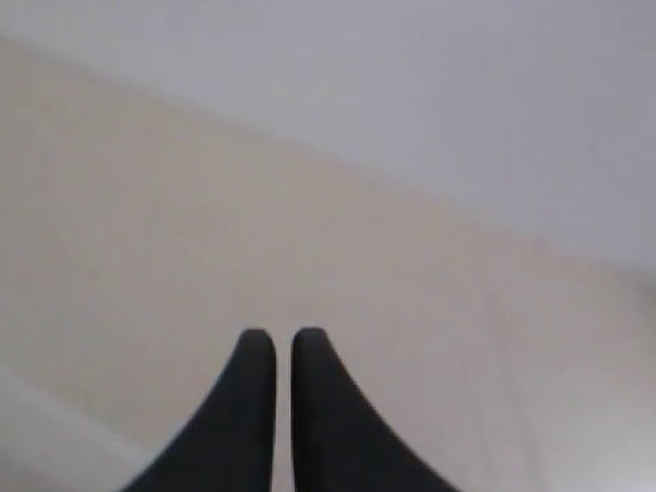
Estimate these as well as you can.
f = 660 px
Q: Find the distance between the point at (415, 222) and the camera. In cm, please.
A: 59.5cm.
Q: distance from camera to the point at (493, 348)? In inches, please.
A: 21.4in.
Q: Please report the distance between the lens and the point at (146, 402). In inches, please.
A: 14.8in.
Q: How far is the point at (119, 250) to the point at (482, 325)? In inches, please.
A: 11.6in.
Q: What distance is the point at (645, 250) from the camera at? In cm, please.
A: 62.5cm.
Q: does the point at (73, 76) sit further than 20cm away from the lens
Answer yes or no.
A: Yes.
